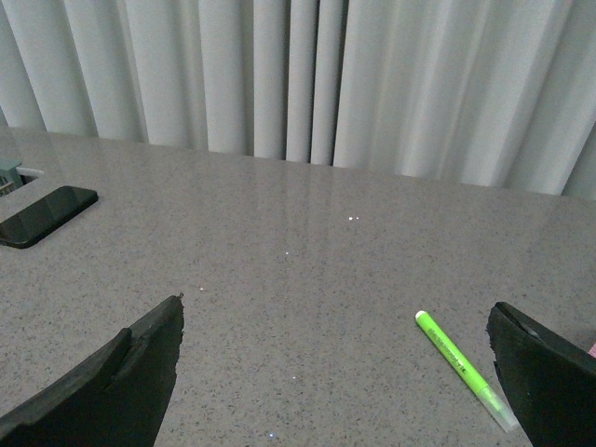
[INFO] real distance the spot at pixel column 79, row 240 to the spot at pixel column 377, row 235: 42 centimetres
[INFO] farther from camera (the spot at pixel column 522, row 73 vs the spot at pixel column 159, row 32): The spot at pixel column 159, row 32
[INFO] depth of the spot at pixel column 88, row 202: 58 centimetres
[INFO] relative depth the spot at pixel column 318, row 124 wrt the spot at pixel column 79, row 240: 19 centimetres
